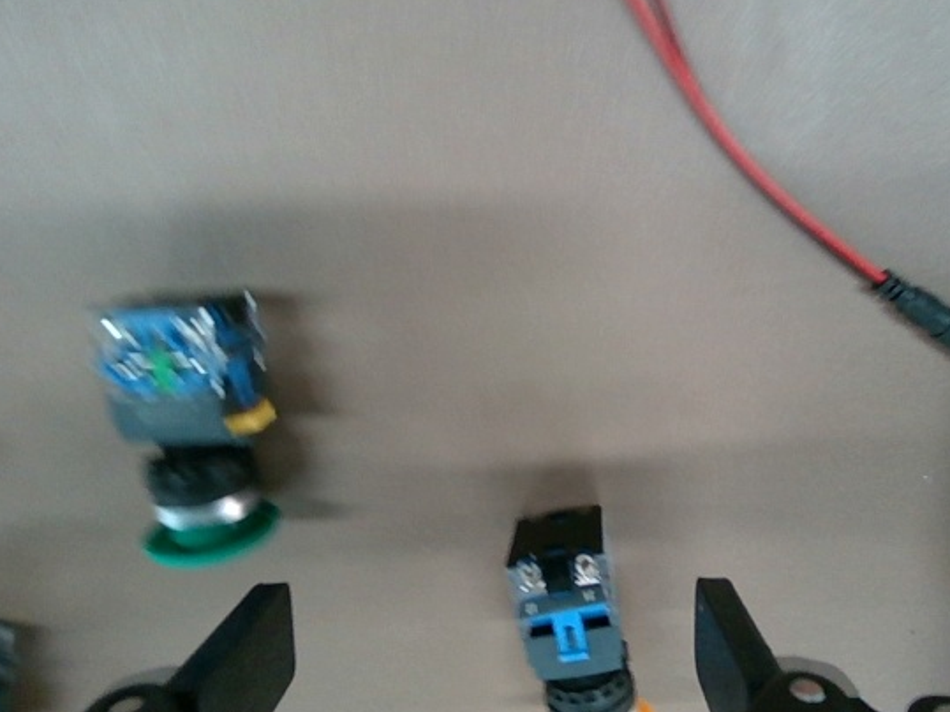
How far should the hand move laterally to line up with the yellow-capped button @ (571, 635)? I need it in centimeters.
1.9cm right.
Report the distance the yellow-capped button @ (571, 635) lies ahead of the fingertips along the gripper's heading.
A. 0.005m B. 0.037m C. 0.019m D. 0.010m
B
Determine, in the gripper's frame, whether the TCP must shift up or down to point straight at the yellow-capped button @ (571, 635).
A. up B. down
B
